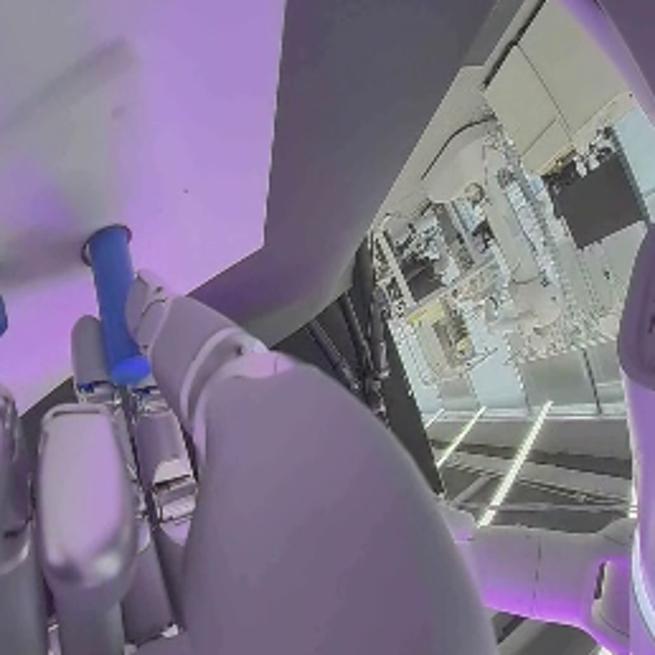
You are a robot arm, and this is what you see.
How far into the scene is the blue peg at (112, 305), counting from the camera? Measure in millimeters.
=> 109mm
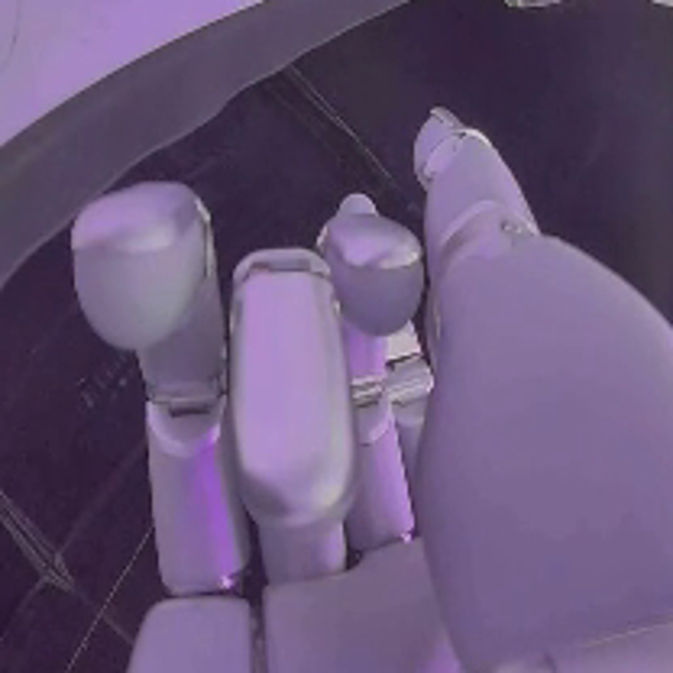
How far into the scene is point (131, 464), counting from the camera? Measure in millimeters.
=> 694mm
